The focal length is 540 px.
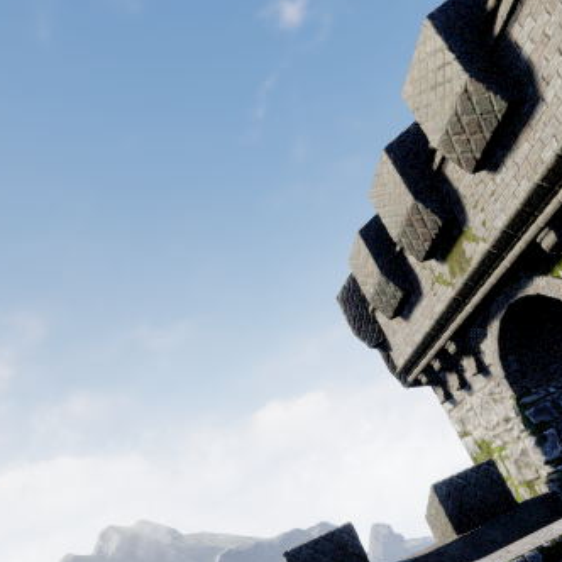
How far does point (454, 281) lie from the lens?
10123mm

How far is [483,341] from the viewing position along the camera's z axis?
10657 millimetres

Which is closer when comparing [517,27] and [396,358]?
[517,27]

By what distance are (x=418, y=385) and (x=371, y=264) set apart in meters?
3.92

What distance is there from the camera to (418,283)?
37.6ft

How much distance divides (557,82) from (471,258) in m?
3.29

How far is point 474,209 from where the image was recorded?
894 centimetres

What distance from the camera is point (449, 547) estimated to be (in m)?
8.85

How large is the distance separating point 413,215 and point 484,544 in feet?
19.4

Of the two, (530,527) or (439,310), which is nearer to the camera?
(530,527)

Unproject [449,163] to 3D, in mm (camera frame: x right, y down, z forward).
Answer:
(2770, -1844, 9239)

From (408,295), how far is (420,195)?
9.33 ft

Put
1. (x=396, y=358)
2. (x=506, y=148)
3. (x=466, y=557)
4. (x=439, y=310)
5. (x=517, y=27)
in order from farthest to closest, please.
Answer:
(x=396, y=358)
(x=439, y=310)
(x=466, y=557)
(x=506, y=148)
(x=517, y=27)

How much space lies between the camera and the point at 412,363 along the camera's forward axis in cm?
1306

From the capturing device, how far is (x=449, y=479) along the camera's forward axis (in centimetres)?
969

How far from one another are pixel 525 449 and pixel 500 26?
24.5 feet

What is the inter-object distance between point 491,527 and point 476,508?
1.51 ft

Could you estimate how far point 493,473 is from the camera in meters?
9.79

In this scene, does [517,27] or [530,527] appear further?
[530,527]

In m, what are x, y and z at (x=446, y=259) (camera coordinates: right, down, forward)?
(3.06, -0.31, 10.18)

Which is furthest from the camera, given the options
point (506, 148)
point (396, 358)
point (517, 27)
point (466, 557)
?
point (396, 358)

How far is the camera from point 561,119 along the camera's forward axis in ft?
22.5

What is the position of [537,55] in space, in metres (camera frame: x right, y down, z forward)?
(3.08, -2.64, 6.94)
